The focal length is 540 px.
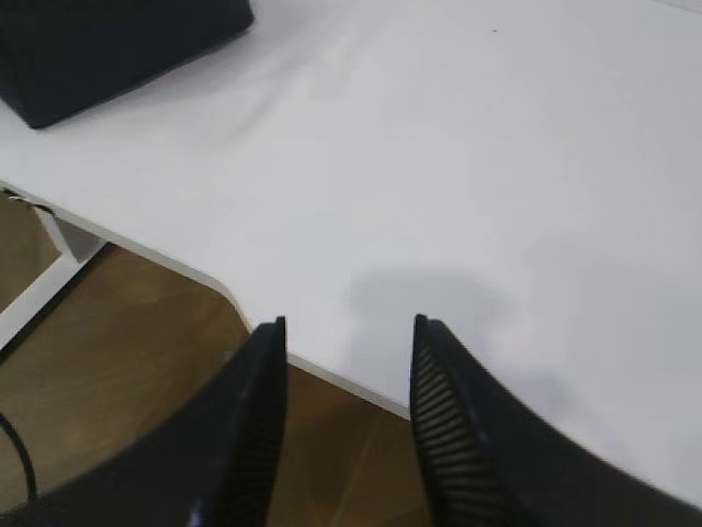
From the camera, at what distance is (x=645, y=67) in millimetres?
554

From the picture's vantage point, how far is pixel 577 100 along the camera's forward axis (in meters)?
0.515

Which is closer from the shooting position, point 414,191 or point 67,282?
point 414,191

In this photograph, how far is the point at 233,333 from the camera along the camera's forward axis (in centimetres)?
121.6

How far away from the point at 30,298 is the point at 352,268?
1099 millimetres

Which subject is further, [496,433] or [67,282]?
[67,282]

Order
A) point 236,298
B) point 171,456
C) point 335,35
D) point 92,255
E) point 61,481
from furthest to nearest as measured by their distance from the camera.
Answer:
1. point 92,255
2. point 61,481
3. point 335,35
4. point 236,298
5. point 171,456

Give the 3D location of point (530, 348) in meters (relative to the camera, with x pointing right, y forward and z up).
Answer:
(0.117, 0.356, -0.069)

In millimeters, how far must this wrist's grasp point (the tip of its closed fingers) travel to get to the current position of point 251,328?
244

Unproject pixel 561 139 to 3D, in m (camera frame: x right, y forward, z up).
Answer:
(0.185, 0.481, 0.092)

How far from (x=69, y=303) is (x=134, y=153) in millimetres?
945

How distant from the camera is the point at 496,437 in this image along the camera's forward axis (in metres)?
0.074

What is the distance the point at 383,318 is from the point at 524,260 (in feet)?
0.392

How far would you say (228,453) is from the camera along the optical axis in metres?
0.070

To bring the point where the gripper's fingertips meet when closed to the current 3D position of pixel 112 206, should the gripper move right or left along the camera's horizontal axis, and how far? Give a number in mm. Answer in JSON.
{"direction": "left", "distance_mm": 177}

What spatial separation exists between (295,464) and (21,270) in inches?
30.93

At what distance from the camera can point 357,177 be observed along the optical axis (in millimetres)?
437

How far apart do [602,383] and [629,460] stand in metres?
0.047

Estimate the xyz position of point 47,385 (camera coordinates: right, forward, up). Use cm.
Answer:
(-62.8, 111.4, -29.2)

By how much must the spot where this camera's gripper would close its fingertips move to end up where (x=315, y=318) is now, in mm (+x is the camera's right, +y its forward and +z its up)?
(-24, 238, -25)

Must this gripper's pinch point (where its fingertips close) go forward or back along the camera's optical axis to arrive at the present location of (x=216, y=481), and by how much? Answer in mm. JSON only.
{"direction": "back", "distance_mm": 57}

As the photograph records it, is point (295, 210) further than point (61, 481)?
No

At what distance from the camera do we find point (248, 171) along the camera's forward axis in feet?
1.419

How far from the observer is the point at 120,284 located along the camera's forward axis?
1266 mm

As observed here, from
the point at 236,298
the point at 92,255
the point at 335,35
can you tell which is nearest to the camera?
the point at 236,298

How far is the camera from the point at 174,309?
48.83 inches

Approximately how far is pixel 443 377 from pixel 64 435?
1183 mm
